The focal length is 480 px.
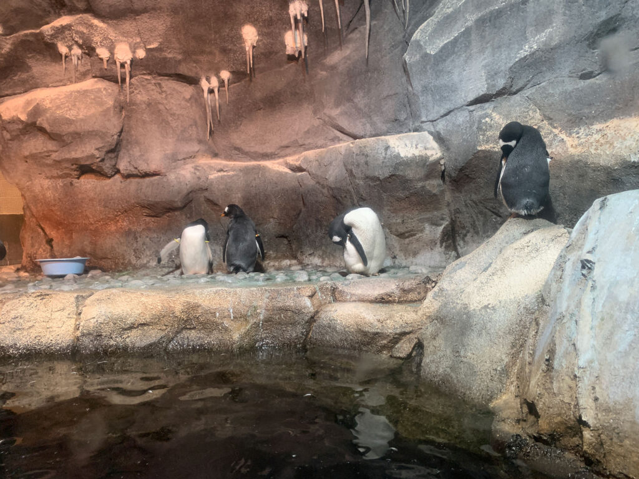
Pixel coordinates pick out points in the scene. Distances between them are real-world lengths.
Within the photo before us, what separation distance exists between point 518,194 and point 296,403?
2.75m

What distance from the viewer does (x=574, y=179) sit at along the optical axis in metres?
4.45

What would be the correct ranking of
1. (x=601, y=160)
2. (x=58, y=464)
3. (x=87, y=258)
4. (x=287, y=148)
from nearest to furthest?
(x=58, y=464) → (x=601, y=160) → (x=87, y=258) → (x=287, y=148)

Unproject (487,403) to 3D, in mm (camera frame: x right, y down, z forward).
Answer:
(966, 940, 2748)

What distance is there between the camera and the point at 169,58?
7.69 m

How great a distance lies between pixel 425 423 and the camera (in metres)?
2.60

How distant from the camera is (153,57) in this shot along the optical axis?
765cm

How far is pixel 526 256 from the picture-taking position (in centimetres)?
326

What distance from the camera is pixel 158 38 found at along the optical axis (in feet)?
24.9

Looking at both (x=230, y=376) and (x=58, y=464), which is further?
(x=230, y=376)

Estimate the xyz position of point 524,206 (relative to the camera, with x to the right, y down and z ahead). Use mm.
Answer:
(1825, -297, 4262)

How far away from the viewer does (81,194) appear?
7.27 meters

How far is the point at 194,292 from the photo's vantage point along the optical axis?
4.23 metres

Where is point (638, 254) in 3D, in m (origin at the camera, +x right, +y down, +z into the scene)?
(1.43, 0.07, 2.14)

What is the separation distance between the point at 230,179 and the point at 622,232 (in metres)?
5.72

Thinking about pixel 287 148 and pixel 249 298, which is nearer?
pixel 249 298

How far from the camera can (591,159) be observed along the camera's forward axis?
4281 mm

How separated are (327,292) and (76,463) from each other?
2.54m

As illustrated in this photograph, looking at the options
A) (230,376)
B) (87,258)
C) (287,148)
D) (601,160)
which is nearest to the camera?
(230,376)

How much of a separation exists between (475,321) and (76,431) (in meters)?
2.41

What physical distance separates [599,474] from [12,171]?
8263 mm

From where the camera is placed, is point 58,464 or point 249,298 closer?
point 58,464

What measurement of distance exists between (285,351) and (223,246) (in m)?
3.31
